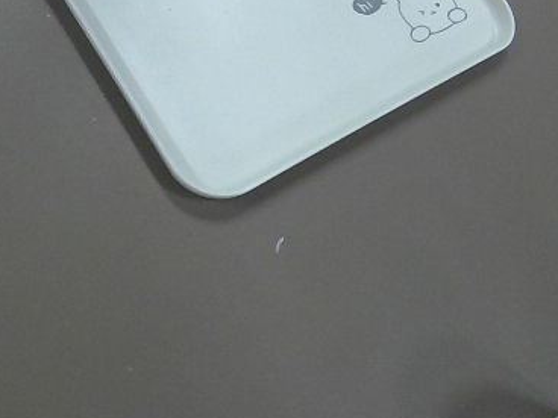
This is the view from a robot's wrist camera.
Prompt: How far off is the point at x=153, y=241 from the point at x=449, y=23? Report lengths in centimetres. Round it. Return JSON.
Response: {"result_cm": 29}

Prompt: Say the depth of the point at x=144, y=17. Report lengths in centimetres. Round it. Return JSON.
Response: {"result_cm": 44}

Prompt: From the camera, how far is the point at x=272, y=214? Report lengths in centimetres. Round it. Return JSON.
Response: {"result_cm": 43}

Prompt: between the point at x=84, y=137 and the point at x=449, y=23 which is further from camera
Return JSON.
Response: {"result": "point at x=449, y=23"}

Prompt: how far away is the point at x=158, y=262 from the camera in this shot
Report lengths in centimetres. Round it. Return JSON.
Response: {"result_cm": 39}

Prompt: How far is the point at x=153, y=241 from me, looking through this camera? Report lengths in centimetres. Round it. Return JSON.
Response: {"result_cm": 40}

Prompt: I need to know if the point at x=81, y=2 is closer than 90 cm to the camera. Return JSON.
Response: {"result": true}

